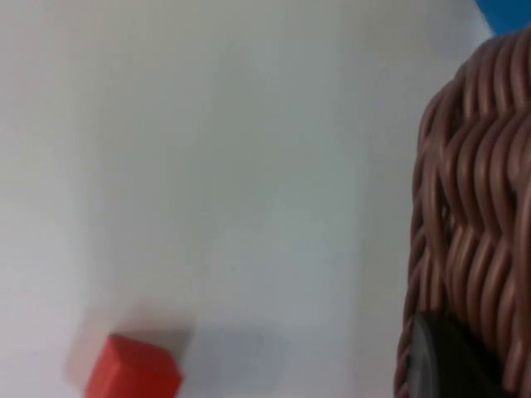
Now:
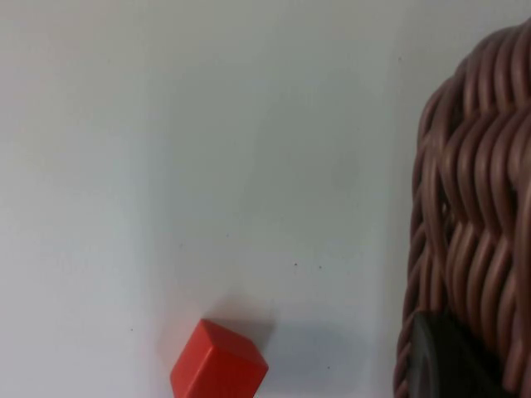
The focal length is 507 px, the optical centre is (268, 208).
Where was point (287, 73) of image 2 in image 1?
[181, 68]
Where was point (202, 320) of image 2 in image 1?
[111, 335]
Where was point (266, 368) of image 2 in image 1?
[183, 378]
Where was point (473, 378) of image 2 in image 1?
on the gripper
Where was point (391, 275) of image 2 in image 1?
[310, 268]
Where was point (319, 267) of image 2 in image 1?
[235, 267]
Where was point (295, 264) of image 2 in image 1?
[209, 267]
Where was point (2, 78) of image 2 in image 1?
out of view
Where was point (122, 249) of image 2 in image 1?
[13, 268]
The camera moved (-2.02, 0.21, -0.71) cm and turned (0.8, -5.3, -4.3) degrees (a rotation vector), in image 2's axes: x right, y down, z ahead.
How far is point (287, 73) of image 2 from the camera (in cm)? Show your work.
Same point in image 1: (181, 68)
Lens distortion: small
Corrected for the turn = (181, 68) rotated by (-0.8, 5.3, 4.3) degrees = (239, 73)
Shift in x = 239 - 287 = -48 px
Pixels from centre = 239 - 268 = -29 px
Depth = (focal length · move right - pixels from centre · move ahead) / shift = (507 · (-2.02) - (-29) · (-0.71)) / (-48) = (-1024.14 - 20.59) / (-48) = -1044.73 / (-48) = 21.8 cm
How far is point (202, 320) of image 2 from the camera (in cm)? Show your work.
Same point in image 1: (111, 335)
Lens distortion: small
Corrected for the turn = (111, 335) rotated by (-0.8, 5.3, 4.3) degrees = (152, 329)
Shift in x = 152 - 202 = -50 px
Pixels from centre = 152 - 268 = -116 px
Depth = (focal length · move right - pixels from centre · move ahead) / shift = (507 · (-2.02) - (-116) · (-0.71)) / (-50) = (-1024.14 - 82.36) / (-50) = -1106.5 / (-50) = 22.1 cm
